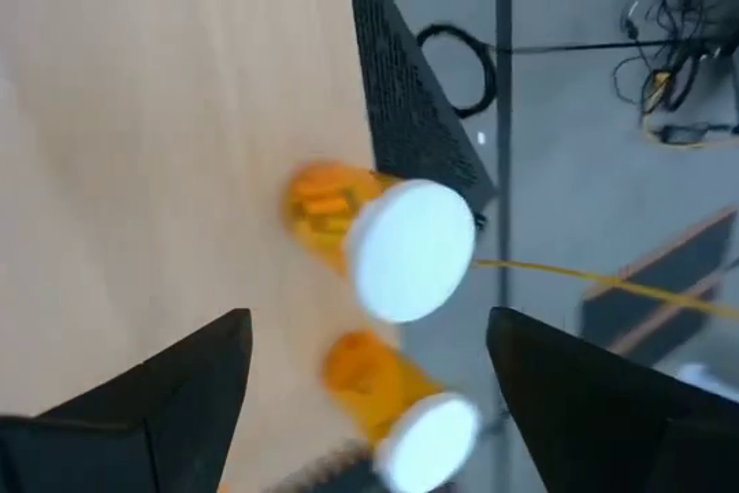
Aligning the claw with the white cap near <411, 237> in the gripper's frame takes 14 mm right and 13 mm up.
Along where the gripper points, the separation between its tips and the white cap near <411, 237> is 28 mm.
